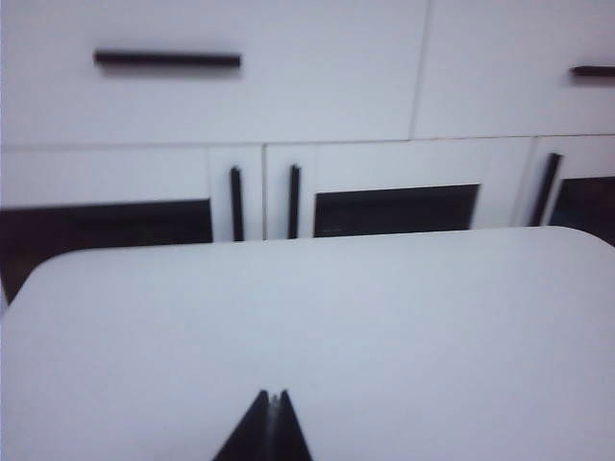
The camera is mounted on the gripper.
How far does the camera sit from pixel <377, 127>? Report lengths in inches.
22.7

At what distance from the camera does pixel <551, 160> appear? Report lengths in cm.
66.7

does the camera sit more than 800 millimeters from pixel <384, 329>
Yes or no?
no

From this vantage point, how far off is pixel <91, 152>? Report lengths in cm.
50.4

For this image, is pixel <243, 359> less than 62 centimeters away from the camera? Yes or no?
yes

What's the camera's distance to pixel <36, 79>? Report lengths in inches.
18.0

